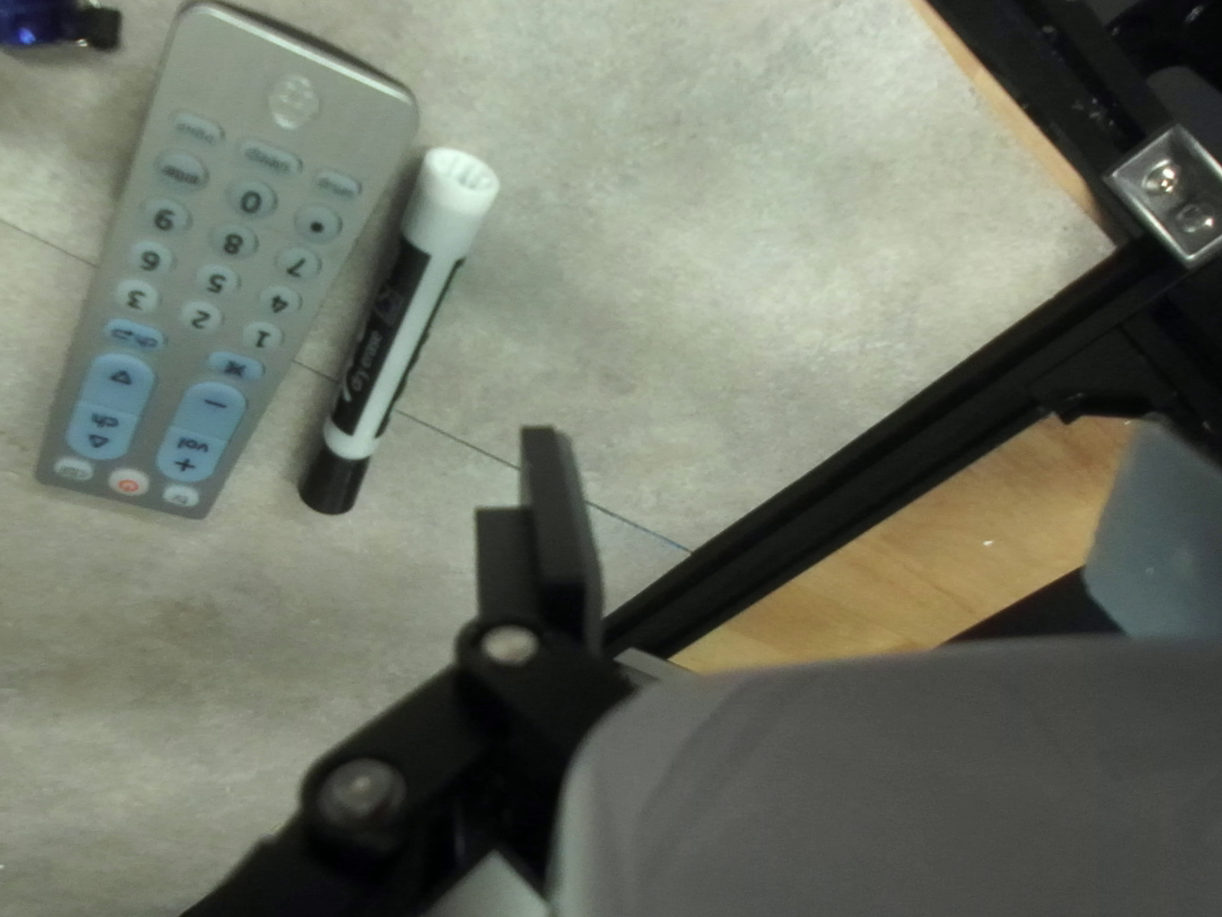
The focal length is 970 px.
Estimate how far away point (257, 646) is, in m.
0.372
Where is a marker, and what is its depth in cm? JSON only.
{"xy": [457, 185], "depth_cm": 21.6}
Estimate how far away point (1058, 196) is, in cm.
25.2
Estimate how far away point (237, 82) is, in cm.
18.2
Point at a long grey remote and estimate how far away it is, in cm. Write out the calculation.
Position in the image: (277, 127)
Edges: (108, 234), (320, 303)
Apparent size = √((320 - 108)² + (303 - 234)²) = 223 px
Physical size ≈ 4.7 cm
Depth = focal length · physical size / apparent size = 970 · 4.7 / 223 = 20.4 cm
